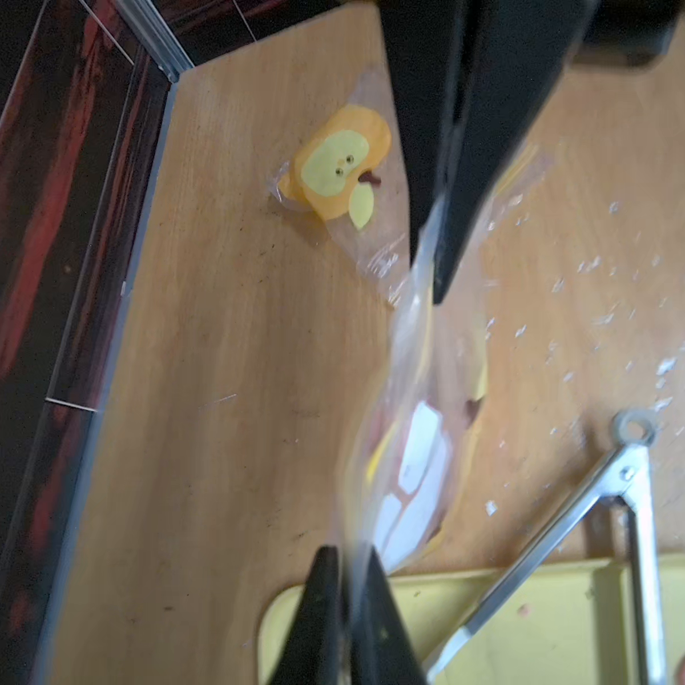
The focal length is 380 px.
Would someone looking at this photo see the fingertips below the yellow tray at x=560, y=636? no
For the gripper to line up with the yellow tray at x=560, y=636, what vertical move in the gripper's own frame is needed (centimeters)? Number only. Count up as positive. -15.6
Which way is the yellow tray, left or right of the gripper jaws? right
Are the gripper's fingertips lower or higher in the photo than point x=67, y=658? higher
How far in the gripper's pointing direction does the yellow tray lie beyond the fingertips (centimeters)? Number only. 6.7
